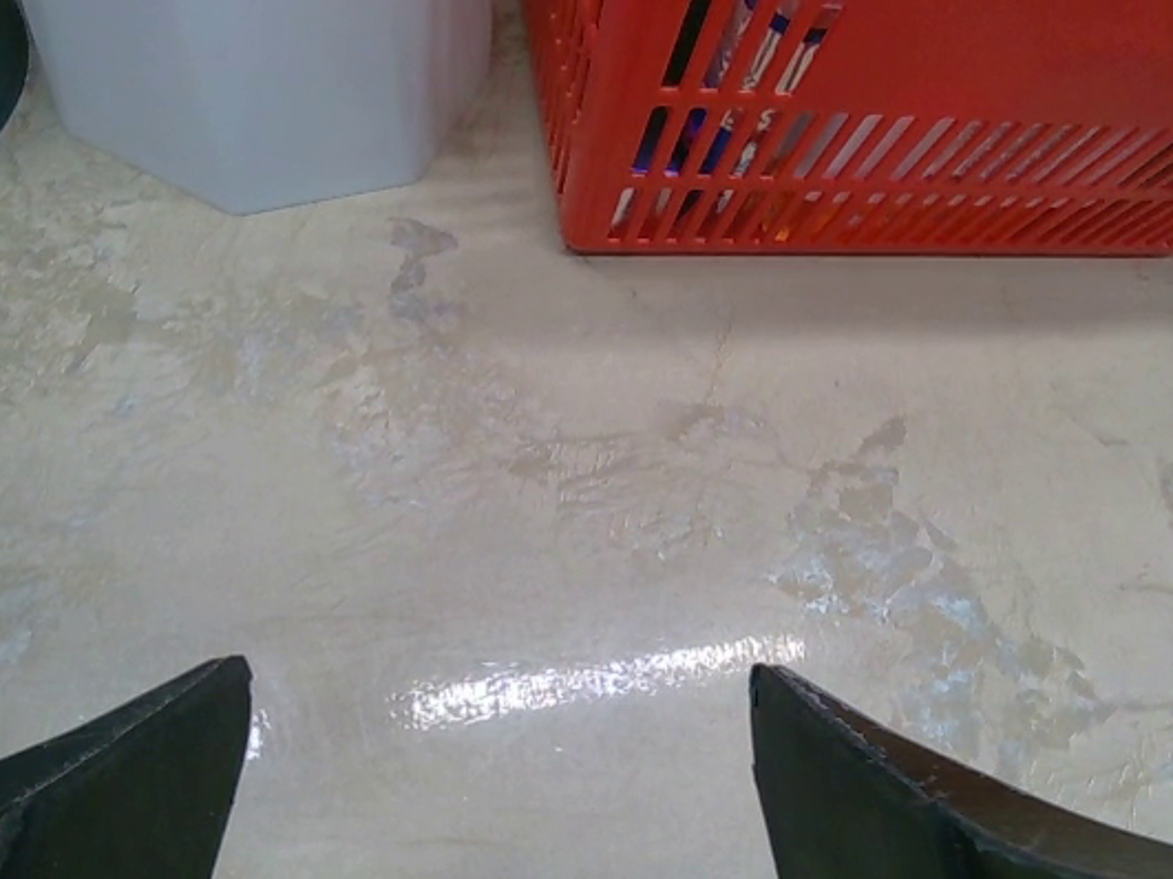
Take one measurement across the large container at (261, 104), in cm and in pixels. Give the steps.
Actual size ~ 18.1 cm
Opposite edges: (58, 107), (465, 107)
Size in the image = 465 - 58 = 407 px
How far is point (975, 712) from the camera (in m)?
0.383
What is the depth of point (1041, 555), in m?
0.416
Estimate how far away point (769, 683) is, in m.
0.135
